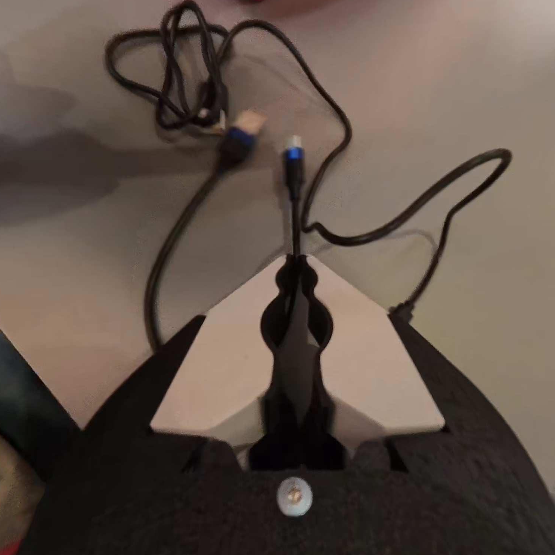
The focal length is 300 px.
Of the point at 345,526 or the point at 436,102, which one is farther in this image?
the point at 436,102

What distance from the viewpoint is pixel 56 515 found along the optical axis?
52mm

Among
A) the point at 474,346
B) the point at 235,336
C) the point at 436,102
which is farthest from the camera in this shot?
the point at 436,102

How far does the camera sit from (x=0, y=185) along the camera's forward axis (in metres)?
0.157

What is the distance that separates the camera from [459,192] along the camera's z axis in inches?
6.77

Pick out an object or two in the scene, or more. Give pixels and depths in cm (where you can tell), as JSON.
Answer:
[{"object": "grey table", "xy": [484, 65], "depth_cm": 19.5}, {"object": "thin black cable", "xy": [295, 225]}, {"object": "blue band", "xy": [240, 135]}]

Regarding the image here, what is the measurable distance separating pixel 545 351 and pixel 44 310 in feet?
0.828

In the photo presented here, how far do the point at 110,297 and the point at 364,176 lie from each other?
14.6cm

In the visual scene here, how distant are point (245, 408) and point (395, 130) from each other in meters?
0.180

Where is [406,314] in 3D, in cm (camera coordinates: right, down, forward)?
(6.7, 2.0, 14.9)

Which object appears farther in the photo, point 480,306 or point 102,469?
point 480,306

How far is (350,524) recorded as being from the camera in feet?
0.144

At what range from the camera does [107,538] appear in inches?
1.79

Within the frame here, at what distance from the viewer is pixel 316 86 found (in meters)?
0.179

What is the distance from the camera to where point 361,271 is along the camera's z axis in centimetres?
15.7

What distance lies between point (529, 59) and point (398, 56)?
0.316ft

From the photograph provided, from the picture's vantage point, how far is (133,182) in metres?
0.161

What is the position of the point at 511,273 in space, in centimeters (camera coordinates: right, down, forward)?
(13.4, -0.2, 16.2)
